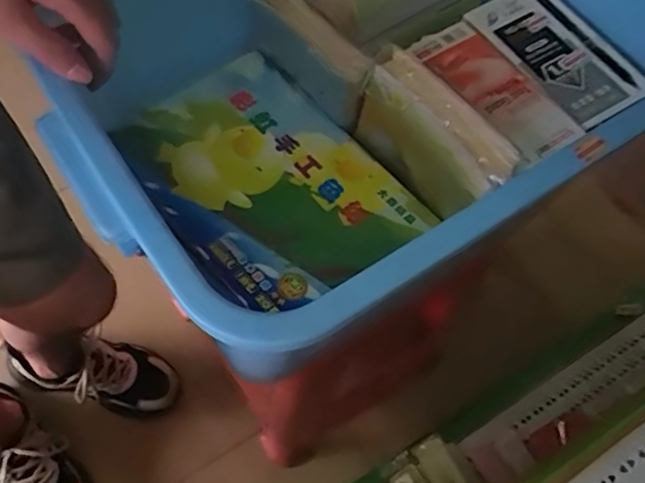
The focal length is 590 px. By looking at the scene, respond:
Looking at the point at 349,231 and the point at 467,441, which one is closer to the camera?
the point at 349,231

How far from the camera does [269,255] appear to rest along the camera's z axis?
0.491 m

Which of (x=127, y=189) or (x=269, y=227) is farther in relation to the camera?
(x=269, y=227)

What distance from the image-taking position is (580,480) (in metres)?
0.534

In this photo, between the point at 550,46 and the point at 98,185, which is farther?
the point at 550,46

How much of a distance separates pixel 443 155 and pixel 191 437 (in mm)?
665

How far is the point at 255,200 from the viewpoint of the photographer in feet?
1.697

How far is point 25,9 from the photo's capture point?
342 mm

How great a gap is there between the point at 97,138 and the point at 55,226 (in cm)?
15.9

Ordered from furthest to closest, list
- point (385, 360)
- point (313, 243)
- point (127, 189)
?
1. point (385, 360)
2. point (313, 243)
3. point (127, 189)

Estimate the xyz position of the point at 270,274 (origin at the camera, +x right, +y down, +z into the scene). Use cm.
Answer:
(-4.3, 2.8, 48.4)

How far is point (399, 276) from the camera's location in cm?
33.7

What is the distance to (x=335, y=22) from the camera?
541 mm

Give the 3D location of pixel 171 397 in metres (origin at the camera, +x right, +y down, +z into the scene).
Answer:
(-0.250, 0.258, 0.947)

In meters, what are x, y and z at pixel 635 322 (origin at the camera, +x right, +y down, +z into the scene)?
(0.478, 0.125, 0.939)

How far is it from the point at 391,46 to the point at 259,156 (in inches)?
5.78

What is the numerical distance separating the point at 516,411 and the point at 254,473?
0.411 meters

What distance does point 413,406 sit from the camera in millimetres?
1489

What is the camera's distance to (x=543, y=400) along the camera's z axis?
0.878 m

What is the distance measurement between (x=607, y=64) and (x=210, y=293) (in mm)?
395

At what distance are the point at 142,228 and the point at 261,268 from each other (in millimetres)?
159

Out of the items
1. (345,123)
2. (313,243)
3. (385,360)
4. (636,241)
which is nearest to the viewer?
(313,243)

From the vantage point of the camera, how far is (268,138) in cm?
54.9
